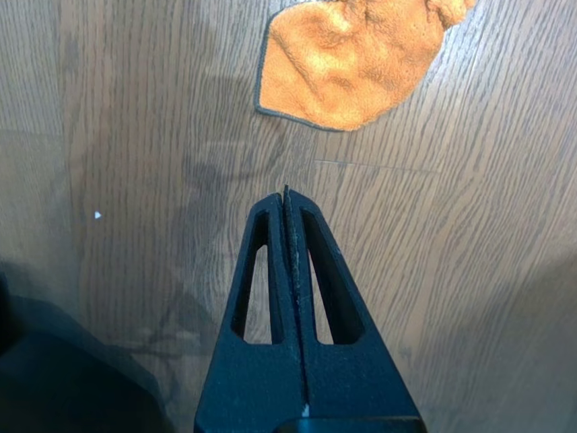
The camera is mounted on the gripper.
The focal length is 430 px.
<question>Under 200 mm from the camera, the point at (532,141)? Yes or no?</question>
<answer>no</answer>
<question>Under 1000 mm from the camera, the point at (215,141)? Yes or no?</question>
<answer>yes</answer>
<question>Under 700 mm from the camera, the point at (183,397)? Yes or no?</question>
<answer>yes</answer>
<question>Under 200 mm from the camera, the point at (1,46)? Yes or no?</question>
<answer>no</answer>
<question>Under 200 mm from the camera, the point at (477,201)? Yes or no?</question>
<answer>no</answer>
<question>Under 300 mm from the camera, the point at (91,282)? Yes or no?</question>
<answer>no</answer>
